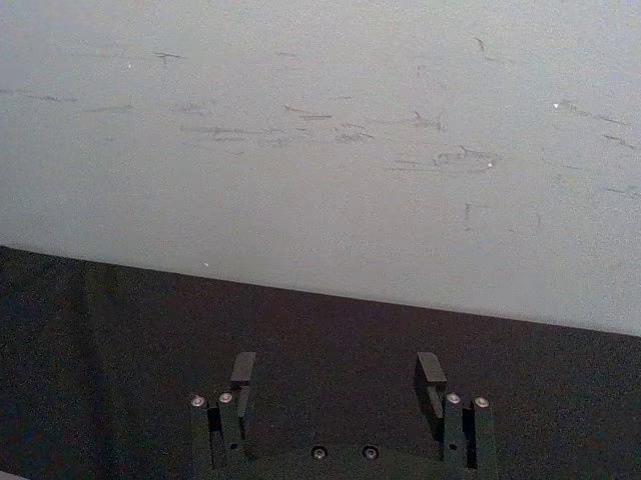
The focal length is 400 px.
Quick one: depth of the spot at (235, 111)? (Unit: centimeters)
34.1 cm
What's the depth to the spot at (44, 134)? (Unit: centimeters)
38.0 cm
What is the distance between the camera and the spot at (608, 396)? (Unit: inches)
12.3 in
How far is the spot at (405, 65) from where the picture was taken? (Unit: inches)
11.9 in
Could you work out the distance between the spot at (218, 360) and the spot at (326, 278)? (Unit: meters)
0.138 m
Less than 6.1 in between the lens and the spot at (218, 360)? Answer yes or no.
no
